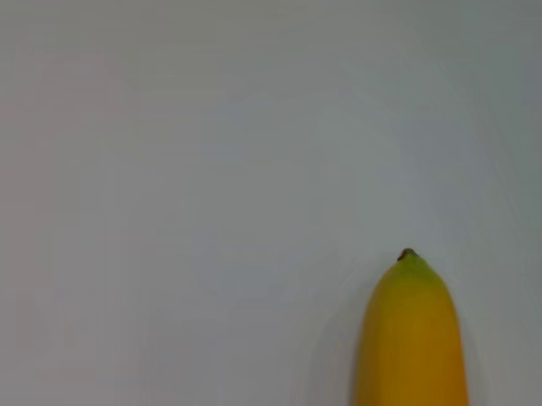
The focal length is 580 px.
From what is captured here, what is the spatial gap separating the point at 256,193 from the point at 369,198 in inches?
2.21

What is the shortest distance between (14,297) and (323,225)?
0.137m

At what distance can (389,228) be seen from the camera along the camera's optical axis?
27.3 cm

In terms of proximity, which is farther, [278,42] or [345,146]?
[278,42]

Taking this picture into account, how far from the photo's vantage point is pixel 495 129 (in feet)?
1.081

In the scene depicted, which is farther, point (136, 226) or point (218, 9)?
point (218, 9)

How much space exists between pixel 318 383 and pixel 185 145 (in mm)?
149

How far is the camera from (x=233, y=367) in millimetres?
219

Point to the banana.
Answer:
[411,354]

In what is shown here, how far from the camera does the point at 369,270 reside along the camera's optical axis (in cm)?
25.4

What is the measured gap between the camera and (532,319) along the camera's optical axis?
241 millimetres

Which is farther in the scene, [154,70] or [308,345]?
[154,70]

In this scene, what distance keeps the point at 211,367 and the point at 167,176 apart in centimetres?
10.9

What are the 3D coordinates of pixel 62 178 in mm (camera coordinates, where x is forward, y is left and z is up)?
(287, 103, 12)

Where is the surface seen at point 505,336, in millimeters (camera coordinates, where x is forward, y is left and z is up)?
(235, -95, -54)

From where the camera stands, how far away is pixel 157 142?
0.309m

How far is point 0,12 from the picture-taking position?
39.5cm

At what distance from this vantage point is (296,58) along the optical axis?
1.222 feet
